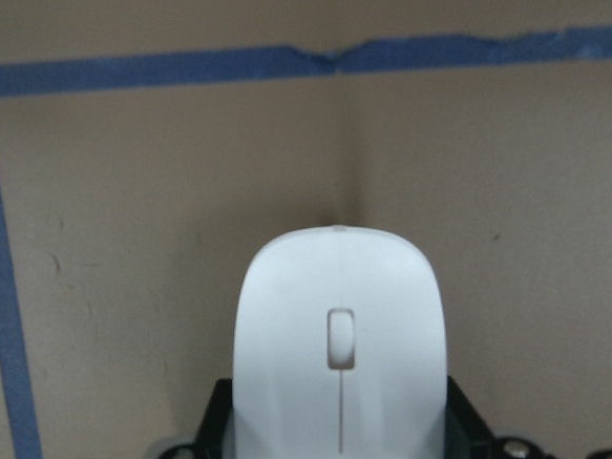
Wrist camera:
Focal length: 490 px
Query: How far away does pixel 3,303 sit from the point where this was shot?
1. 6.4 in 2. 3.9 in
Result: 1. 6.4 in
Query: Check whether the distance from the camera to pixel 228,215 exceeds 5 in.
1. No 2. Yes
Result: 2. Yes
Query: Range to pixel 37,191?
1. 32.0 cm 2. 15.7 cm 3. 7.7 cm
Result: 2. 15.7 cm
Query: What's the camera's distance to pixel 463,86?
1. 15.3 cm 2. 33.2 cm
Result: 1. 15.3 cm
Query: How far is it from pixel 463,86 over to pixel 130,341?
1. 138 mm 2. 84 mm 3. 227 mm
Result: 1. 138 mm
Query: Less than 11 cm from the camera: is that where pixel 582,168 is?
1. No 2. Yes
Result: 1. No
